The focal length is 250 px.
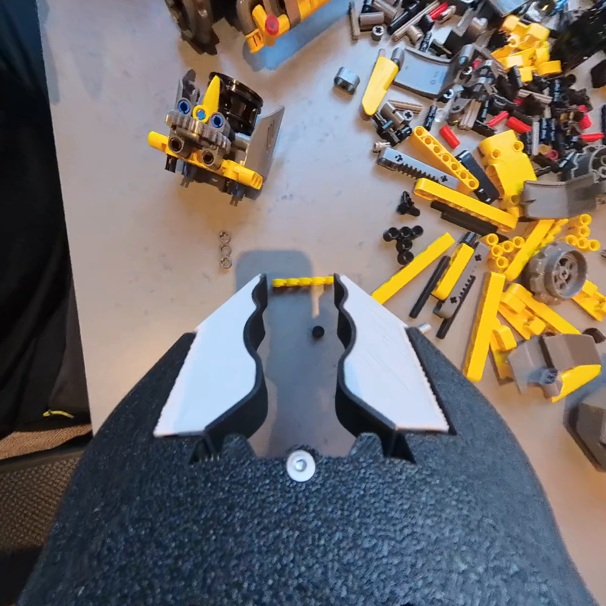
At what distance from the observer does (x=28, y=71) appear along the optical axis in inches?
9.19

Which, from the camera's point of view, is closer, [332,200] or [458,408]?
[458,408]

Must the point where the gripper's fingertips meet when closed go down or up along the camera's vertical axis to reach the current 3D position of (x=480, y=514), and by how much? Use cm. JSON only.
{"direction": "down", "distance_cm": 5.2}

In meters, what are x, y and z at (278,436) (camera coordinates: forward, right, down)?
(0.158, -0.015, 0.083)

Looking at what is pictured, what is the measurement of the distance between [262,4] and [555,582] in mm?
245

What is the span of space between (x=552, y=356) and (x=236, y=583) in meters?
0.212

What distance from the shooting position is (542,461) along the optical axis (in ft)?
0.550

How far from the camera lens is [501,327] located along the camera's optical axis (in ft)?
0.540

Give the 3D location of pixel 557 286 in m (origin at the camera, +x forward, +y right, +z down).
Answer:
(0.159, 0.159, -0.010)

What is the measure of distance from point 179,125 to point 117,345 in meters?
0.126

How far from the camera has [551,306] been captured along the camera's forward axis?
173 mm

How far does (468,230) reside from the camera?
0.564ft

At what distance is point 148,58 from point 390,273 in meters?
0.207

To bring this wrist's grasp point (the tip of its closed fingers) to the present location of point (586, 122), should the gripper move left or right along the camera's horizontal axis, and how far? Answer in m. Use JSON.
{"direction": "right", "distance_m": 0.196}

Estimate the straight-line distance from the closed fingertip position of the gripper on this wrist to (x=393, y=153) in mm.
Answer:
101

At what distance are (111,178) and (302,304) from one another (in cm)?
14.2

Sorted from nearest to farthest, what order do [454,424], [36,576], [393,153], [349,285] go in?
1. [36,576]
2. [454,424]
3. [349,285]
4. [393,153]

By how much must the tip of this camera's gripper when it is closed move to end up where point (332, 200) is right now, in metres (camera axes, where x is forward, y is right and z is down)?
(0.014, 0.020, -0.053)

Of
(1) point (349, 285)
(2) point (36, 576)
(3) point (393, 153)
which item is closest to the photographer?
(2) point (36, 576)

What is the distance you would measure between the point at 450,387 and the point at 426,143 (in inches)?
6.60

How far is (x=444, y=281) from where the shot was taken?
0.161 m

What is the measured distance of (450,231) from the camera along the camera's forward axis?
0.171 meters

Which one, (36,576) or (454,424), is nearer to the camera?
(36,576)

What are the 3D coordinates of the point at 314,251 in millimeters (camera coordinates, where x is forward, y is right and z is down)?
(165, 7, -33)

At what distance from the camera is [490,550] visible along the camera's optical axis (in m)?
0.041

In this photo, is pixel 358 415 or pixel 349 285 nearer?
pixel 358 415

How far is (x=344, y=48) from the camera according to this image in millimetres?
172
